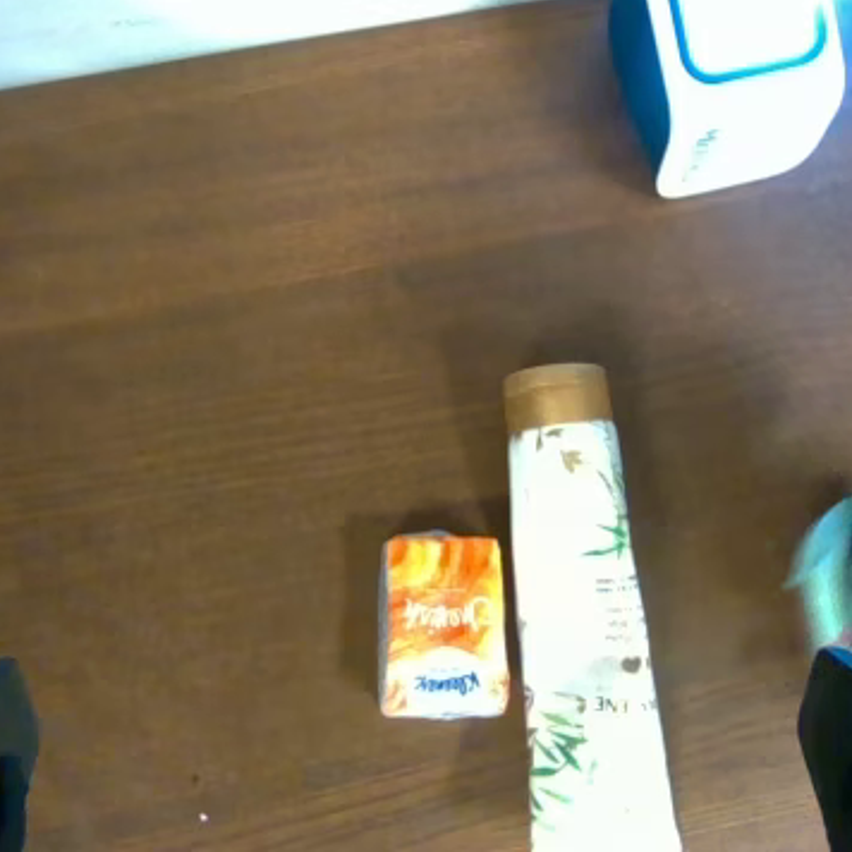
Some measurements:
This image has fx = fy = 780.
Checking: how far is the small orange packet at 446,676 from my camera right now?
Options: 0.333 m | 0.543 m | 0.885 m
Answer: 0.333 m
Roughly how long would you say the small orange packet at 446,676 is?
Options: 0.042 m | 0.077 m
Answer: 0.077 m
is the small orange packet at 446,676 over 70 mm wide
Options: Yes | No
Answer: No
